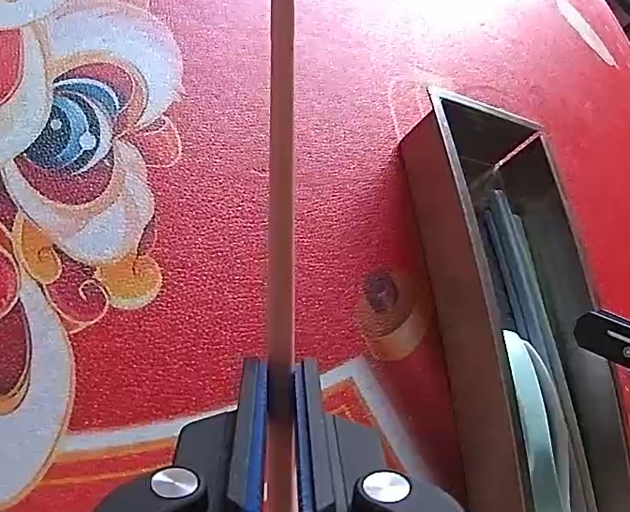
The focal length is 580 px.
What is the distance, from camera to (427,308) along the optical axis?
279 millimetres

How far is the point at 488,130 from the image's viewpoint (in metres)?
0.32

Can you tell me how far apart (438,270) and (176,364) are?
0.454 feet

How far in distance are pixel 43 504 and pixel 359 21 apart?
327 mm

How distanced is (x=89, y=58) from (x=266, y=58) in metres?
0.10

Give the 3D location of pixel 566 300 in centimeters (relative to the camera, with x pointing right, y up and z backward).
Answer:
(14.1, -2.6, -30.2)

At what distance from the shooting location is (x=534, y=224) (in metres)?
0.33

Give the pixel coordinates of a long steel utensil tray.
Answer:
[469, 162]

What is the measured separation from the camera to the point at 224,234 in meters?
0.24

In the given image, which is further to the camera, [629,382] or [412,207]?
[629,382]

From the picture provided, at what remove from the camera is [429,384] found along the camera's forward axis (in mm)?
261

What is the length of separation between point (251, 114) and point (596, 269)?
0.26m

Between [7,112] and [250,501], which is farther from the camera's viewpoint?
[7,112]

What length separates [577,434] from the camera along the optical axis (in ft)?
0.92

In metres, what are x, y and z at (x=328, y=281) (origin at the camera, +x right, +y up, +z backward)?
(0.006, -0.011, -0.257)

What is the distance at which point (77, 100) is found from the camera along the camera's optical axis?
230 mm

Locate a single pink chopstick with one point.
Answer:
[281,125]

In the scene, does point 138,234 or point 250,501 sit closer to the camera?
point 250,501

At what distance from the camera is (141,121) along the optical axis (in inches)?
9.55
